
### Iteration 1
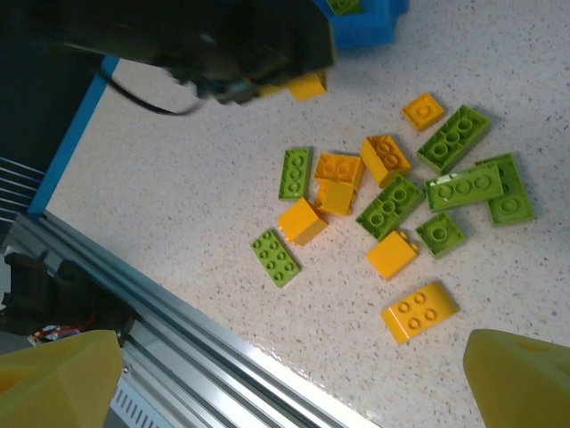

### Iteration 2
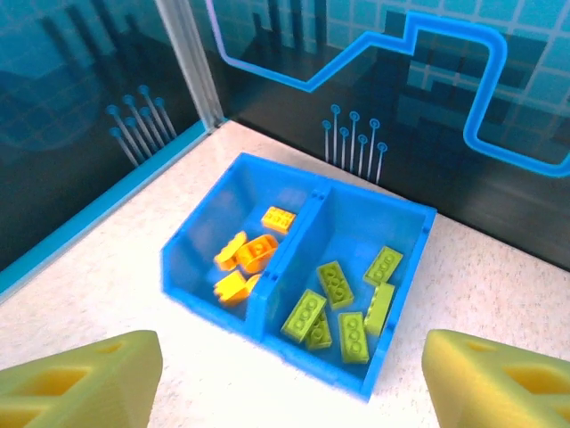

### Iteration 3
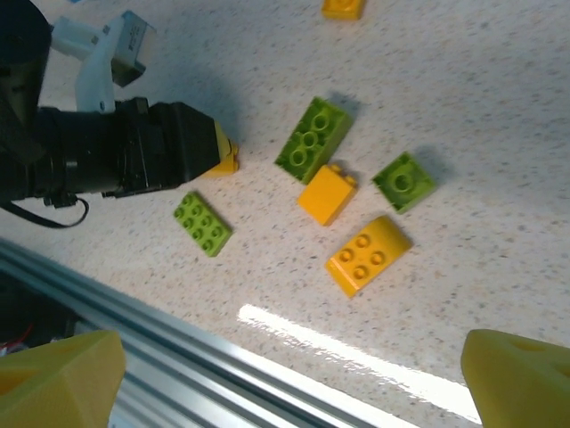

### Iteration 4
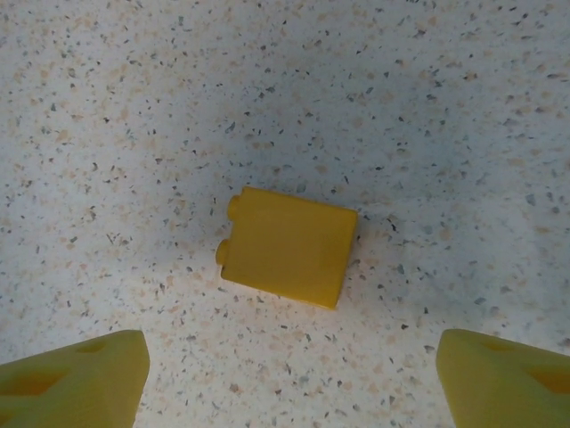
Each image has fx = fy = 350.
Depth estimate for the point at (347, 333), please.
roughly 11.9 cm

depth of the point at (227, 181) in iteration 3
roughly 33.4 cm

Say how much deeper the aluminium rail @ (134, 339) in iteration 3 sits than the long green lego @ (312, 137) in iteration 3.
roughly 10.1 cm

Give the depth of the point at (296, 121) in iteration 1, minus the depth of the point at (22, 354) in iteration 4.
30.0 cm

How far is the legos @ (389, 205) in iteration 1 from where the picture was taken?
roughly 34.8 cm

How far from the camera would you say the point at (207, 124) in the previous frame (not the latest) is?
roughly 27.4 cm

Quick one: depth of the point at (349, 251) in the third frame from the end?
roughly 55.3 cm

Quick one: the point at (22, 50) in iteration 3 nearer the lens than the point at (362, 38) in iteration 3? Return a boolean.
true

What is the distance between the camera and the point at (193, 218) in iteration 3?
roughly 33.7 cm

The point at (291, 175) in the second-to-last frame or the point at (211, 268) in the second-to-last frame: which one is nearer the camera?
the point at (291, 175) in the second-to-last frame

